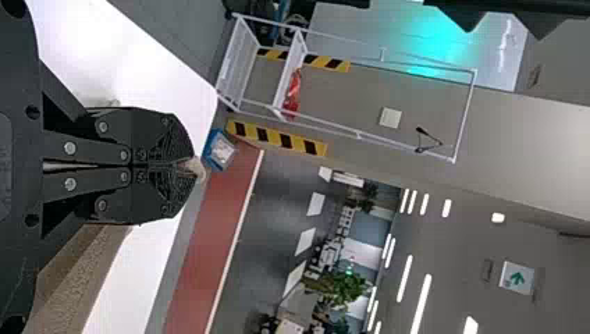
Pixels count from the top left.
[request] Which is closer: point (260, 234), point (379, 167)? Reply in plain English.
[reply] The closer one is point (379, 167).
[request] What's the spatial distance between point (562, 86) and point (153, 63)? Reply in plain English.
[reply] 3.88 meters or so.
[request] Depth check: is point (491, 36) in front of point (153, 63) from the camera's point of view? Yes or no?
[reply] No.
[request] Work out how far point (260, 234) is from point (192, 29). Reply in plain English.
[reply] 2.82 meters or so.
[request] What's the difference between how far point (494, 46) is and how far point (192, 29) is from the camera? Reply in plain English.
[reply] Looks like 0.29 meters.
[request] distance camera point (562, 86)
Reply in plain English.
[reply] Looks like 2.98 meters.
